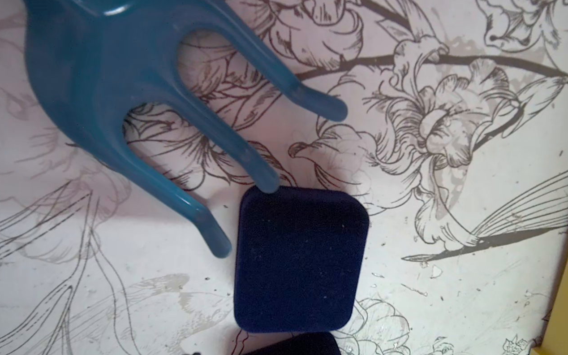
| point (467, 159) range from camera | 14.6 centimetres |
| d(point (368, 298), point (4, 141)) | 16.8 centimetres |
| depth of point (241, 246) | 12.1 centimetres |
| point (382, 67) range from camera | 13.3 centimetres |
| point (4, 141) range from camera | 12.5 centimetres |
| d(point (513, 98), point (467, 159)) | 3.6 centimetres |
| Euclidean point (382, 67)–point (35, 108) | 13.6 centimetres |
